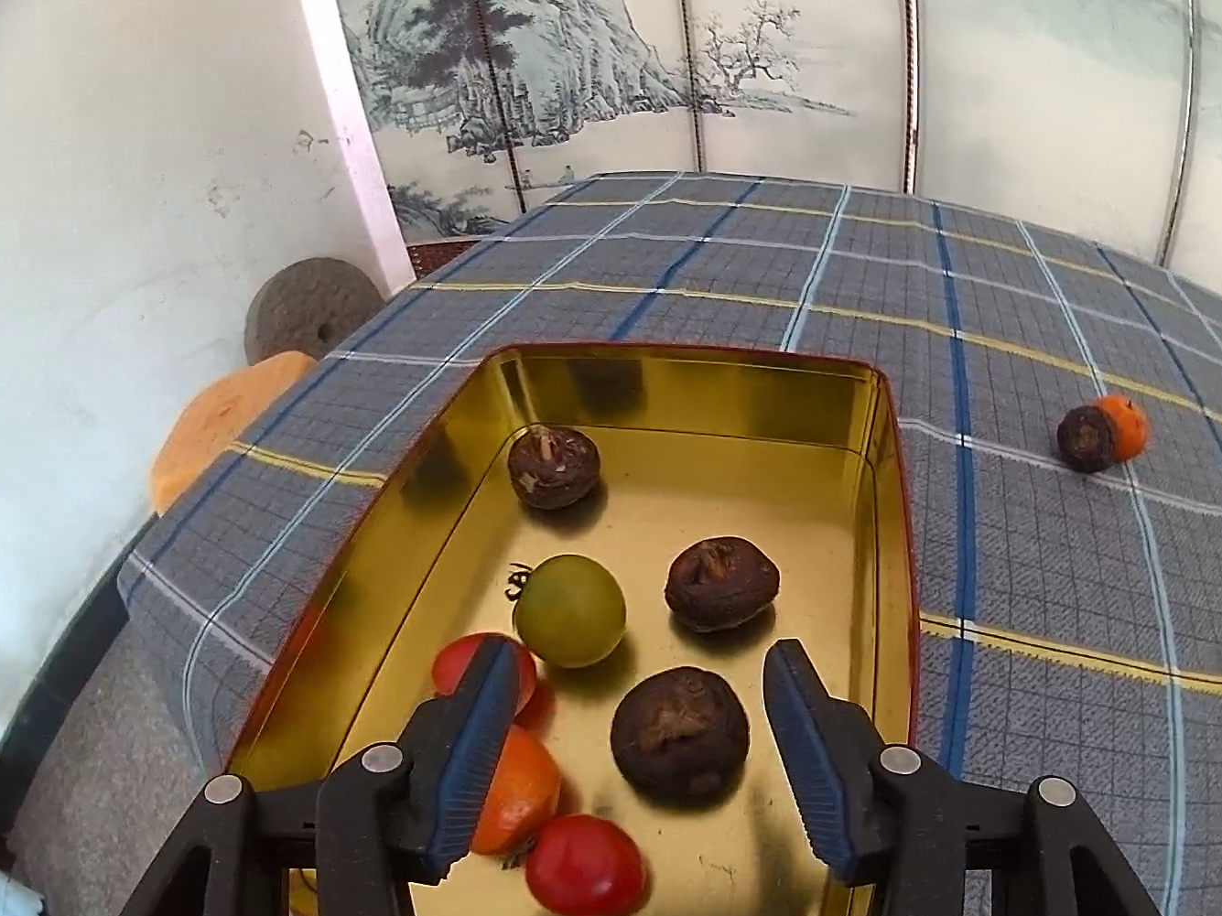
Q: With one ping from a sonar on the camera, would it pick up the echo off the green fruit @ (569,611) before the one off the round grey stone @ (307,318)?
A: Yes
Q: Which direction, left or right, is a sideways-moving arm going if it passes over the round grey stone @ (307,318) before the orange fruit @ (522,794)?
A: Right
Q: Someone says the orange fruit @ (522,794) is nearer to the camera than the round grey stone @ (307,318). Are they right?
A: Yes
